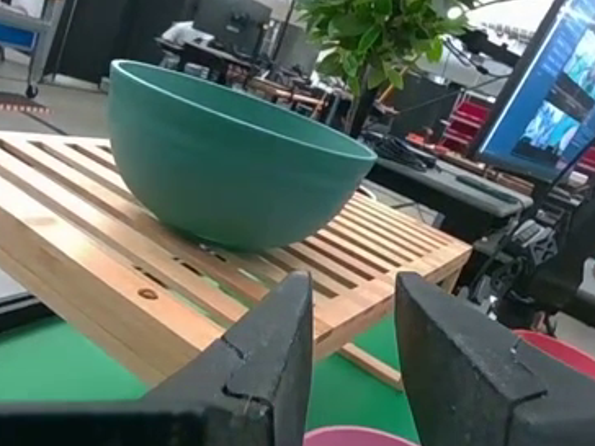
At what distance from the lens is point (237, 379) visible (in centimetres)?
6.4

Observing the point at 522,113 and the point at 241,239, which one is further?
the point at 522,113

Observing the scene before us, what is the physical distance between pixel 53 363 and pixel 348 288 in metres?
0.255

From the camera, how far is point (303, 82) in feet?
16.374

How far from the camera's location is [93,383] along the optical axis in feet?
1.341

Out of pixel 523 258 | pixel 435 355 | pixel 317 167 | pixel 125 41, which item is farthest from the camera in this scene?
pixel 125 41

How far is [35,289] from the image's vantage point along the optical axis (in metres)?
0.230

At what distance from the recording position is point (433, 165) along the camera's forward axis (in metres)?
1.357

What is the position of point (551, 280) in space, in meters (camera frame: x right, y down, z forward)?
(0.330, 0.074, 0.681)

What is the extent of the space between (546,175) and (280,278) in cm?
124.2

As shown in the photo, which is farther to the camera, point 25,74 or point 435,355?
point 25,74

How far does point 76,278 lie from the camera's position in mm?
215

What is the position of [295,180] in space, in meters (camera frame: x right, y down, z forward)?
(-0.001, -0.019, 0.241)

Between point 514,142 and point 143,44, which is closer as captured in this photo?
point 514,142

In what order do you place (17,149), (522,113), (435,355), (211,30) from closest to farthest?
(435,355) < (17,149) < (522,113) < (211,30)

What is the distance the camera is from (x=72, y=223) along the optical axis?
255 mm

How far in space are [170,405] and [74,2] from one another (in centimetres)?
578.1

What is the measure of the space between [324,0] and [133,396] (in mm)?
486

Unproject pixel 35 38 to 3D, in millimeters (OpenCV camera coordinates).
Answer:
(-2248, -1584, 4483)

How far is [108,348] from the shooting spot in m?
0.210

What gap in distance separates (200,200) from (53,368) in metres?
0.251

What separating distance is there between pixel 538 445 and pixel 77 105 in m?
5.292

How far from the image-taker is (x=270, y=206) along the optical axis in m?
0.246
